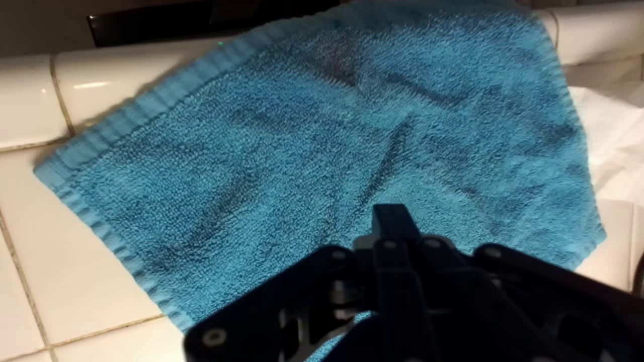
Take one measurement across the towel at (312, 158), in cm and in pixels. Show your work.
Physical size ≈ 33.5 cm
Edge pixels: (60, 199), (577, 116)
Apparent size = sqrt((577 - 60)^2 + (199 - 116)^2) = 524 px
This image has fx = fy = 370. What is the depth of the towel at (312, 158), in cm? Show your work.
Distance from the camera = focal length * physical size / apparent size = 370 * 33.5 / 524 = 23.7 cm
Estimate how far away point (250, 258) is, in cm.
22.0
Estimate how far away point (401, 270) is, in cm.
10.5
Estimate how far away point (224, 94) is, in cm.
19.7
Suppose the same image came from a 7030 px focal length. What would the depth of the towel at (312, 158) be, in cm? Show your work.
Distance from the camera = focal length * physical size / apparent size = 7030 * 33.5 / 524 = 449.4 cm
